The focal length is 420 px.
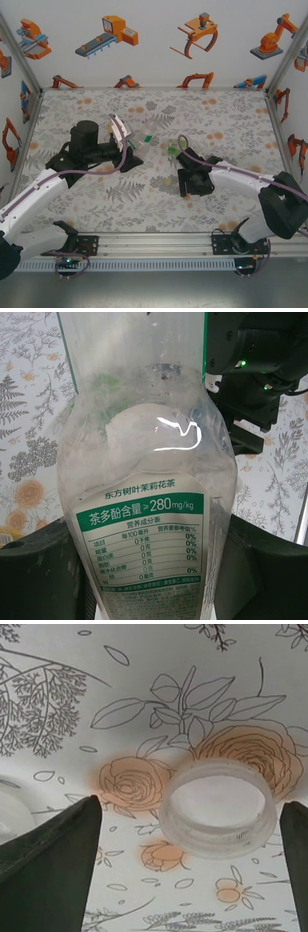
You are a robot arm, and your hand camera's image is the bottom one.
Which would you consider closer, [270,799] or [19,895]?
[19,895]

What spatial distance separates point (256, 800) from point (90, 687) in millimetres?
71

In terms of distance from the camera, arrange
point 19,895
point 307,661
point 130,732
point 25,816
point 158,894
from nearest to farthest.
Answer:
point 19,895
point 307,661
point 130,732
point 25,816
point 158,894

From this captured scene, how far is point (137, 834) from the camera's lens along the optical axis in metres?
0.174

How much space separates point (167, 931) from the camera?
21.6 centimetres

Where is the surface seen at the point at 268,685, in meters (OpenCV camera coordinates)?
(0.036, -0.029, 0.125)

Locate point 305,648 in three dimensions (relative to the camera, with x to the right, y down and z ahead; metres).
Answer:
(0.044, -0.038, 0.116)

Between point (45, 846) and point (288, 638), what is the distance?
86mm

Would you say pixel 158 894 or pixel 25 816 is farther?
pixel 158 894

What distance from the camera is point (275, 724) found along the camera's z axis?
13.4 cm

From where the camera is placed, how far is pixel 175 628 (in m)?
0.118

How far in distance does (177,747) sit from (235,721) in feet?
0.073

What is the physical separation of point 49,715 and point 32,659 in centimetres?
2.0

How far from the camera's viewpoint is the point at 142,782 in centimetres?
15.6

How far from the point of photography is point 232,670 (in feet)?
0.406

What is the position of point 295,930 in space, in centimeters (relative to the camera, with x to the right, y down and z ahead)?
(7.0, 7.5, 20.4)

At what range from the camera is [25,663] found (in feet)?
0.431

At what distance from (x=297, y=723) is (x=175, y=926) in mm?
126

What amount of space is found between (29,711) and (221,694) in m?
0.064

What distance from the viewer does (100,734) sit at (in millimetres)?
145

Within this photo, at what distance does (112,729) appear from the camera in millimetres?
143

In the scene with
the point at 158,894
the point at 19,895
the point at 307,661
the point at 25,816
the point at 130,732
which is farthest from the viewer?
the point at 158,894

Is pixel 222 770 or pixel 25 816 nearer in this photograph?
pixel 222 770
